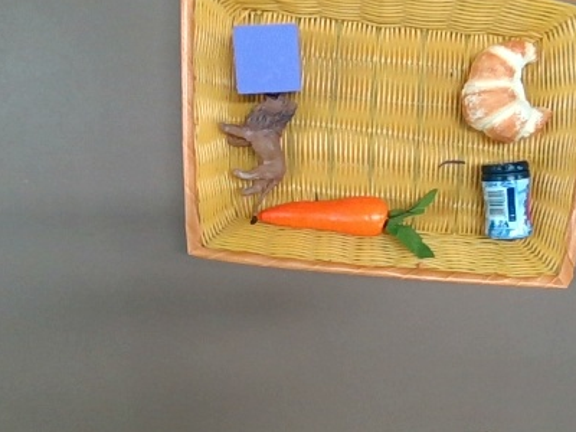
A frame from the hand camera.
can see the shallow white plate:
False
the surface at <572, 392> distance to camera (mm):
610
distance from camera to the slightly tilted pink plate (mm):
No slightly tilted pink plate in this image
depth at the surface at <383, 190> (mm):
601
croissant pixel:
<503, 91>
